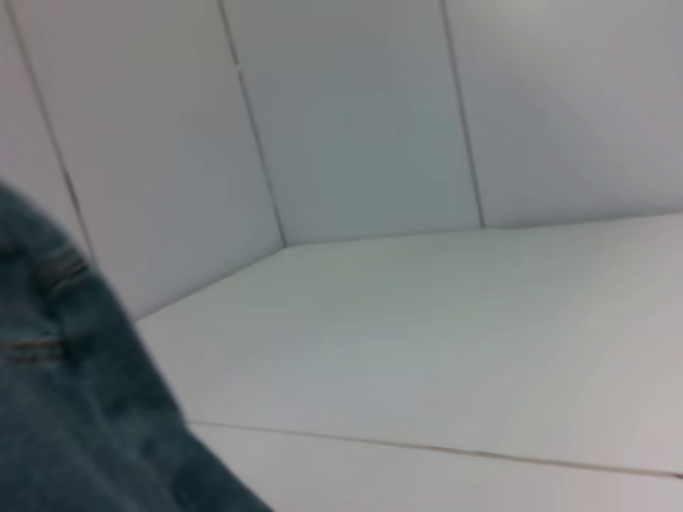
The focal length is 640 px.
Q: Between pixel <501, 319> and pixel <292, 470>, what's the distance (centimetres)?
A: 27.9
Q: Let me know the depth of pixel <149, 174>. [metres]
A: 0.907
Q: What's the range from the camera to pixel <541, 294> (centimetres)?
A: 66.7
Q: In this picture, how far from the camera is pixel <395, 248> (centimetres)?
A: 101.6
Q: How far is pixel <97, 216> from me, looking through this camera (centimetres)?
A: 83.2
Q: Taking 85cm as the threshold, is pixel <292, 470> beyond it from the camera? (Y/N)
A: N
